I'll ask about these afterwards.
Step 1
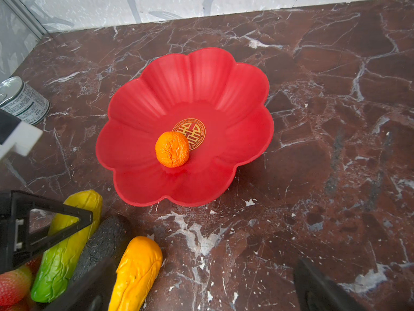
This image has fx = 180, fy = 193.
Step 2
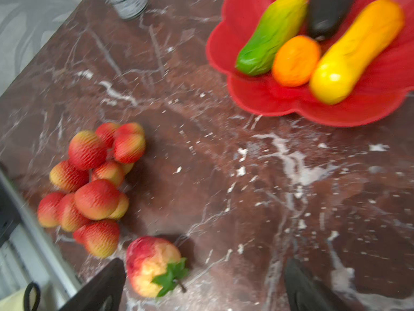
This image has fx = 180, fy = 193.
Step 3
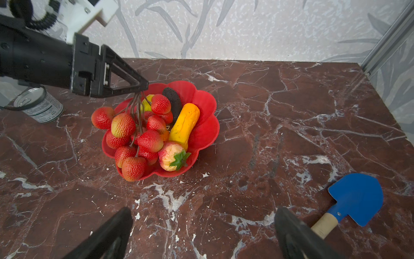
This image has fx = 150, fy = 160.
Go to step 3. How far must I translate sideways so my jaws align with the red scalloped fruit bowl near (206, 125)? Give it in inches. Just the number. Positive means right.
0.5
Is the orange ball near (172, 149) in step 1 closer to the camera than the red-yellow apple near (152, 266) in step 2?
no
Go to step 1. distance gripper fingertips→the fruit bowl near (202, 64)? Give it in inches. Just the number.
11.5
